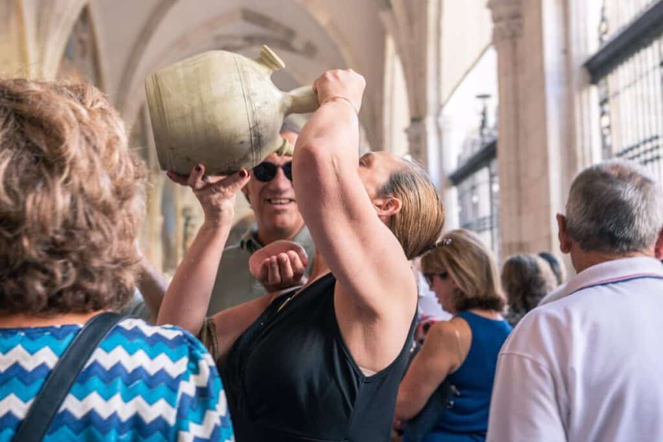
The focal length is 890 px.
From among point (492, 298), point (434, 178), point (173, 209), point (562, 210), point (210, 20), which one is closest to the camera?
point (492, 298)

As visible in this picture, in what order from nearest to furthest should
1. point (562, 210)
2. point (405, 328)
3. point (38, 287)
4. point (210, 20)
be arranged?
point (38, 287) < point (405, 328) < point (562, 210) < point (210, 20)

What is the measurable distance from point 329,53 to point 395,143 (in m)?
3.78

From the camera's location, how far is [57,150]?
104 centimetres

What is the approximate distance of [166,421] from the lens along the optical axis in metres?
1.02

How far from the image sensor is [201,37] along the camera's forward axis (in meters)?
20.0

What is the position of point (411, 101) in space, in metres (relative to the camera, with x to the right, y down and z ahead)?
(1.23, -1.83, 13.70)

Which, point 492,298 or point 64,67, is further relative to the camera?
point 64,67

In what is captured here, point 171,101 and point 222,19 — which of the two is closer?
point 171,101

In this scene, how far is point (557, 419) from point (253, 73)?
86 centimetres

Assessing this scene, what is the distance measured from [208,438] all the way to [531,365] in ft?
2.75

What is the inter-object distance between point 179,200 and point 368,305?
2474 centimetres

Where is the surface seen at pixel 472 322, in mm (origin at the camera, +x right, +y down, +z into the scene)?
(417, 301, 2648)

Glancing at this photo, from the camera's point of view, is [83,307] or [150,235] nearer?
[83,307]

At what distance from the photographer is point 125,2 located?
1688 centimetres

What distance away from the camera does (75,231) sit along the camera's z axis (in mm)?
1034

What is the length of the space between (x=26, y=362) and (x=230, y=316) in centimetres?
75

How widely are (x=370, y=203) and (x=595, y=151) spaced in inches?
252

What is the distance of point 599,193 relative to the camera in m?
1.86

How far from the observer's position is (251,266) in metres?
1.77

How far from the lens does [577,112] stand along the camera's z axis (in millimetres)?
7504

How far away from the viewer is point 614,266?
1790mm

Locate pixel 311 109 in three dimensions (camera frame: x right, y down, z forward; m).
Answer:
(-0.04, -0.21, 1.70)
